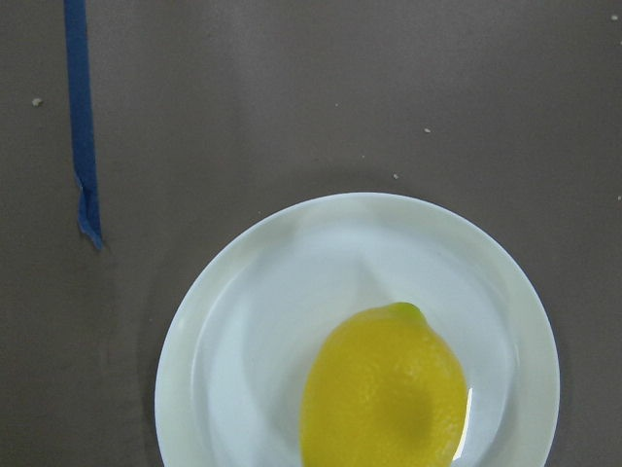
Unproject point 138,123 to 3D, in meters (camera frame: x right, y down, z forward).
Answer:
(-0.081, -0.053, 0.212)

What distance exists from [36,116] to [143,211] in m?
0.065

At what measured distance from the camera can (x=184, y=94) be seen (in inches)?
8.39

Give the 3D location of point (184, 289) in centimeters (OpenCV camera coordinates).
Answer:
(-6.1, 2.6, 21.6)

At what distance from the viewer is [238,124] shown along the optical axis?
216mm

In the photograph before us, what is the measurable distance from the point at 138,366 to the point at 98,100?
126 millimetres

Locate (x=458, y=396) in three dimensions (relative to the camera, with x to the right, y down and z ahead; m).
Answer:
(0.057, 0.062, 0.174)

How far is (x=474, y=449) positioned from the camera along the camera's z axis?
0.739ft

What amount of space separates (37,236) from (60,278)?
0.022m

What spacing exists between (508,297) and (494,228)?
0.035 meters

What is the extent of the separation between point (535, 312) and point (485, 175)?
7.1 cm

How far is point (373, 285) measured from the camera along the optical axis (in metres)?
0.221

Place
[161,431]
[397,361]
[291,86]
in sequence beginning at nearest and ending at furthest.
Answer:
[397,361], [161,431], [291,86]

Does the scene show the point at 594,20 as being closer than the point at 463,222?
No

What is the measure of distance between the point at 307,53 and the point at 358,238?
0.093 metres

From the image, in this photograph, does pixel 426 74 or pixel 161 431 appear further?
pixel 426 74

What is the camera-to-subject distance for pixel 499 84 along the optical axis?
0.745ft

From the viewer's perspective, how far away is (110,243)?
0.697ft

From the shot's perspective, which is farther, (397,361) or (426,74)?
(426,74)

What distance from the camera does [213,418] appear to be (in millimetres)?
213

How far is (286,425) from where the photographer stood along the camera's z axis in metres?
0.218

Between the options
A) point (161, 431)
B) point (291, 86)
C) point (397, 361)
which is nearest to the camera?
point (397, 361)

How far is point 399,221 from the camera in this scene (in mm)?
214
